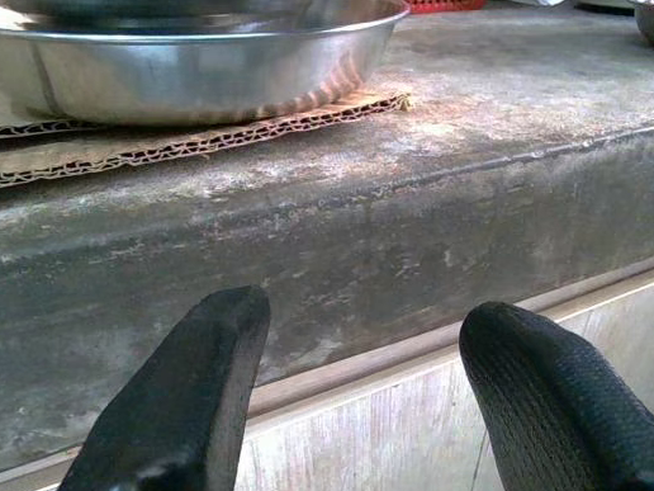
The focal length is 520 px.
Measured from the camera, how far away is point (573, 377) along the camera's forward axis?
6.8cm

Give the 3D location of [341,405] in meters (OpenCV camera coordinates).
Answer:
(0.006, 0.063, 0.204)

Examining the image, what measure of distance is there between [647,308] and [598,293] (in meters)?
0.046

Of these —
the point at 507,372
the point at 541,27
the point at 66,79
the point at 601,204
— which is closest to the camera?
the point at 507,372

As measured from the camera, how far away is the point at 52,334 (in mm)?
140

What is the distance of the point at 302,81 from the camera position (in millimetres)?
169

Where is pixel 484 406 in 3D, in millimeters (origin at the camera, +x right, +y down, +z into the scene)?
(28, 28, 90)

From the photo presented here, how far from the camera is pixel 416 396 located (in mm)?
222

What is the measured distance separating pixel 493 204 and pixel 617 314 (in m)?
0.128

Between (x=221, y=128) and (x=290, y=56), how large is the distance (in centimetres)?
3.3

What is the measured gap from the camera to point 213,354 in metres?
0.073

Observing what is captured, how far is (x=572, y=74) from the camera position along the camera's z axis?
0.913 ft

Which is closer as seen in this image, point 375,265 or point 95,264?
point 95,264

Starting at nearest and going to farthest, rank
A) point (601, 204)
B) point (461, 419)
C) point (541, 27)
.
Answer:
point (601, 204) < point (461, 419) < point (541, 27)

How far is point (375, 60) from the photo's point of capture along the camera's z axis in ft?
0.642

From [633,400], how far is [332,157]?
12.7 cm

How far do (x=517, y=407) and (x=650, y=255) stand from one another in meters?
0.221

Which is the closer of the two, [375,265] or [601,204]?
[375,265]

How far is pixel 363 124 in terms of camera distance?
0.203 m

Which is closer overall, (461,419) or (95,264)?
(95,264)

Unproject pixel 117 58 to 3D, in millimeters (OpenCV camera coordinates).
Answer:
(-58, -52, 146)

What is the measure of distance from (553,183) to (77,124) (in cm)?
17.0

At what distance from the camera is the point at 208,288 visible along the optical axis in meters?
0.153
